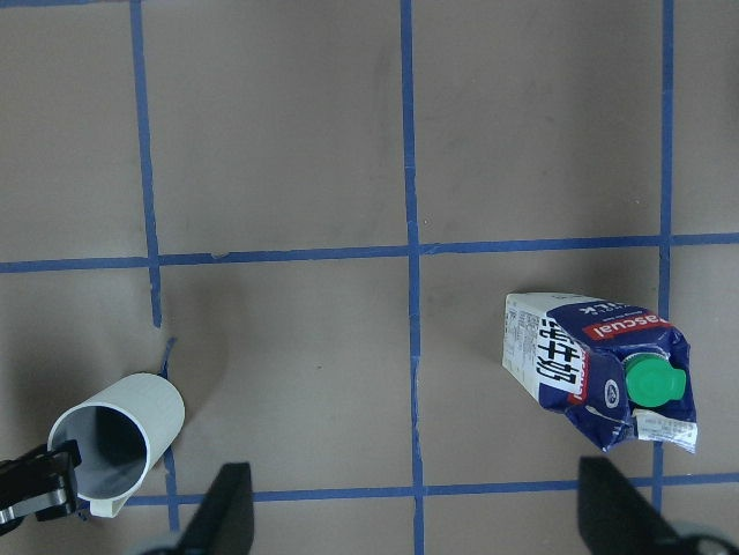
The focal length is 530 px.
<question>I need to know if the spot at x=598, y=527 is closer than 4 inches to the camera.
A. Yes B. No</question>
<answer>B.</answer>
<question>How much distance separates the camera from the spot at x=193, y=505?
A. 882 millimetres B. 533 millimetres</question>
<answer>B.</answer>
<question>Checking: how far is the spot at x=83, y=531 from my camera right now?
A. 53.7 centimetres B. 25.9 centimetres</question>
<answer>A.</answer>
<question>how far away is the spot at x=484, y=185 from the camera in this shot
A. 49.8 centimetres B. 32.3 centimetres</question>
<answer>A.</answer>
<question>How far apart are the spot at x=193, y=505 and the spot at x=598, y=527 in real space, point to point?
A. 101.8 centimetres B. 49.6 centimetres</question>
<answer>B.</answer>
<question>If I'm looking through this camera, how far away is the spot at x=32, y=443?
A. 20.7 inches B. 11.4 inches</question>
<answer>A.</answer>
